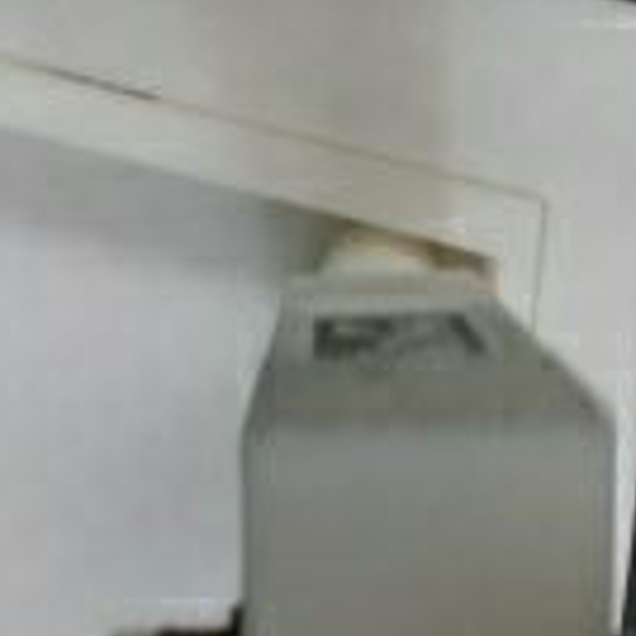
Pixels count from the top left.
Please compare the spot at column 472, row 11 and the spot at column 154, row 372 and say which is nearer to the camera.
the spot at column 472, row 11
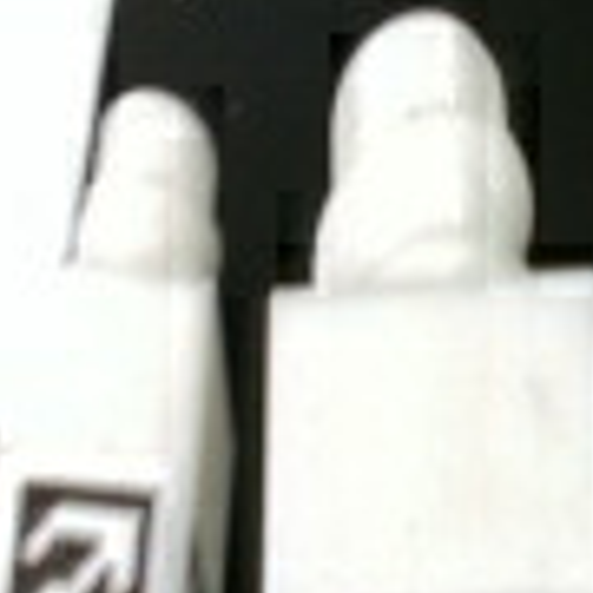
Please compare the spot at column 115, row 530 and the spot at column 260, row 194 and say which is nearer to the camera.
the spot at column 115, row 530
